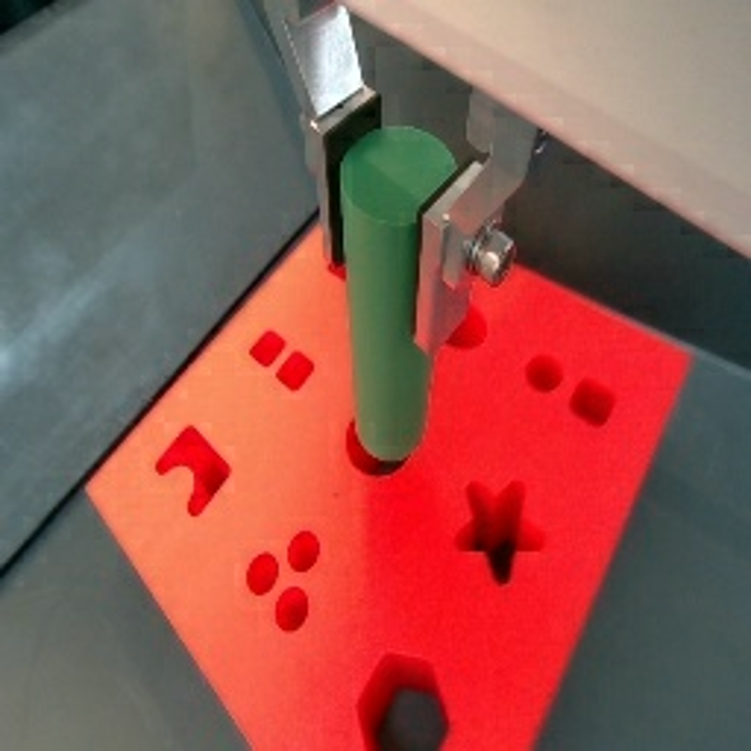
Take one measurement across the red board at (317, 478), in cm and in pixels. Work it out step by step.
True size ≈ 23.3 cm
Endpoints: (151, 411), (594, 592)
Apparent size = √((594 - 151)² + (592 - 411)²) = 479 px
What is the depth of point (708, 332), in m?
0.271
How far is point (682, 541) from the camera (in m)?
0.228
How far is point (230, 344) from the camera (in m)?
0.277
